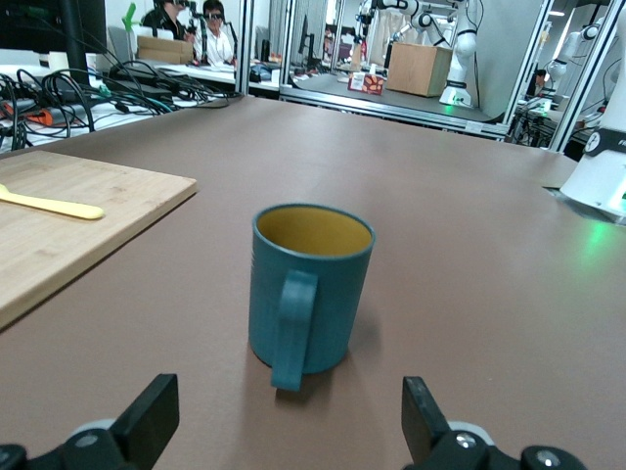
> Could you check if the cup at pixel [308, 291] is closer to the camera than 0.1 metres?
No.
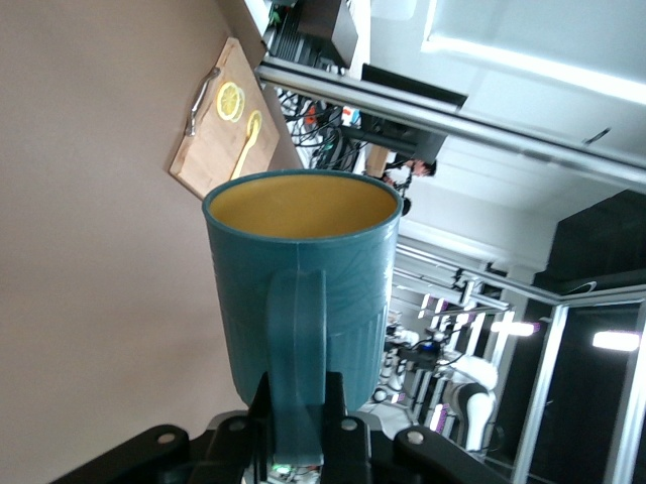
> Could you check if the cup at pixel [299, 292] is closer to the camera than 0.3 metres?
Yes.
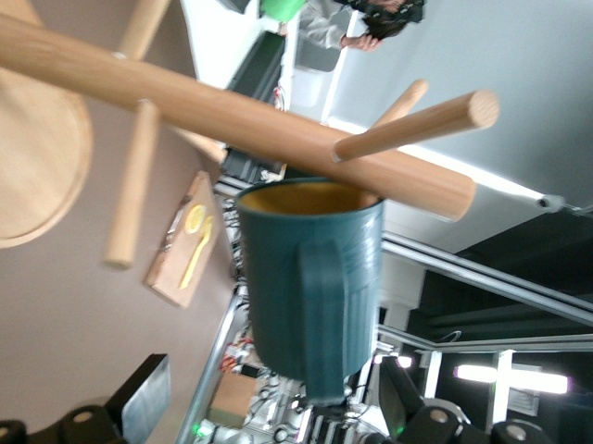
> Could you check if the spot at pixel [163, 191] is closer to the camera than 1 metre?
Yes.
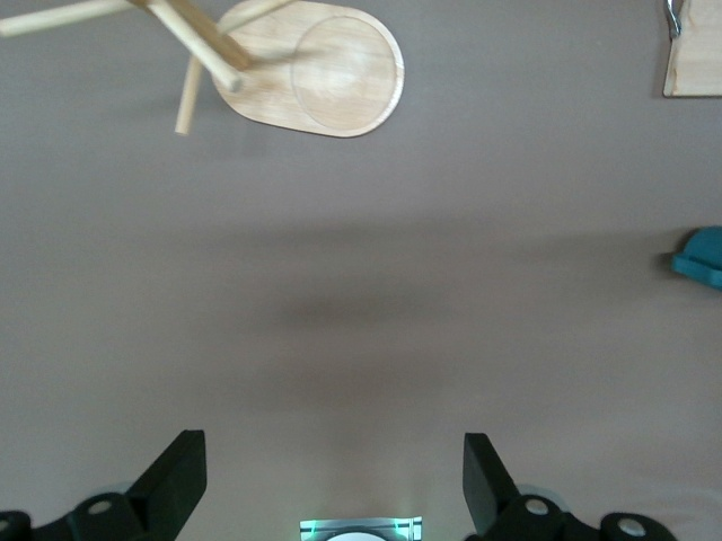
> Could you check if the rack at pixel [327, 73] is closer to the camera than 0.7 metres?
Yes.
